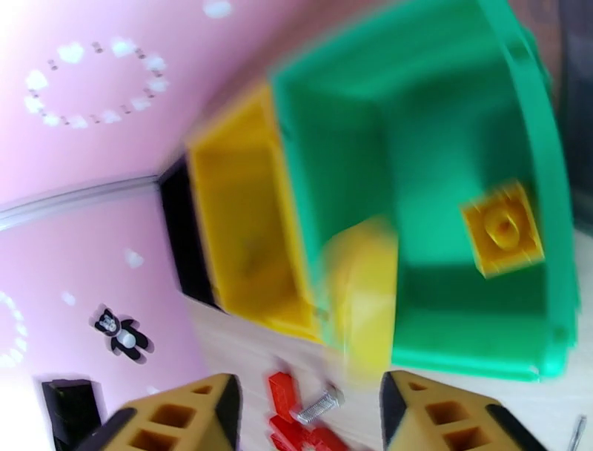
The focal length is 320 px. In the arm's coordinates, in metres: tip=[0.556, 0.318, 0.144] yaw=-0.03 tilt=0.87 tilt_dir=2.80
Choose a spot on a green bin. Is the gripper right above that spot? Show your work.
Green bin: pixel (445, 96)
Spot straight below the gripper: (464, 280)
Error right in the image ≈ -0.017 m
Error up in the image ≈ 0.109 m
Image right, in the arm's axes = (cos(yaw), sin(yaw)) = (cos(-0.03), sin(-0.03)) = (1.000, -0.030)
Image up, in the arm's axes = (-sin(yaw), cos(yaw)) = (0.030, 1.000)
Move = error right × image right + error up × image up = -0.017 × (1.000, -0.030) + 0.109 × (0.030, 1.000) = (-0.014, 0.110) m
Target = tip + move = (0.556, 0.318) + (-0.014, 0.110) = (0.542, 0.428) m
Distance to move = √((-0.014)² + 0.110²) = 0.111 m
Lined up (within 0.02 m)? 0.111 ≥ 0.02, so no
